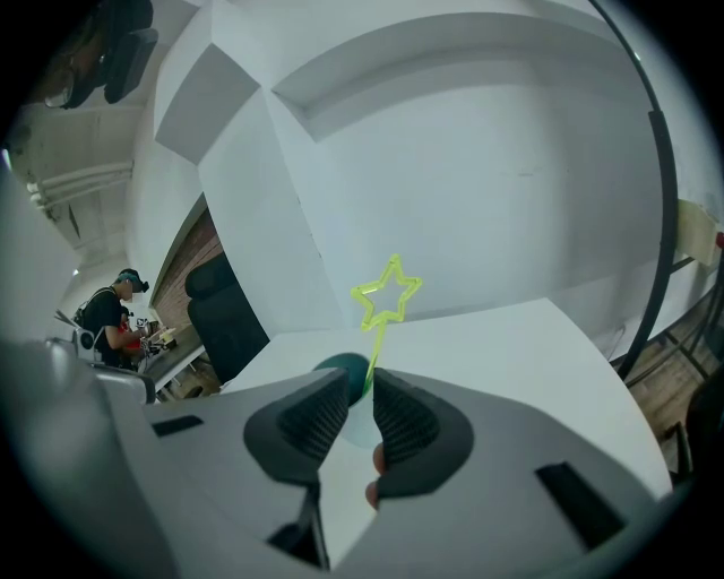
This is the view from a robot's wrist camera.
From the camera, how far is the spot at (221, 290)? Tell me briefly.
Relative to the camera, the spot at (221, 290) sits at a depth of 67.7 cm.

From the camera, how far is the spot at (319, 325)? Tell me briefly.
Relative to the camera, the spot at (319, 325) sits at a depth of 50.3 cm.

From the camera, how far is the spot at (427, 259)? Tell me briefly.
Relative to the camera, the spot at (427, 259) sits at a depth of 50.9 cm.

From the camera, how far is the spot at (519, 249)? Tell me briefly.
Relative to the camera, the spot at (519, 249) sits at a depth of 39.9 cm.

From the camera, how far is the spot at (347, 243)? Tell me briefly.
Relative to the camera, the spot at (347, 243) sits at a depth of 53.3 cm.

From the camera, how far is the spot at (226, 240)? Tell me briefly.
Relative to the camera, the spot at (226, 240) sits at a depth of 49.8 cm.

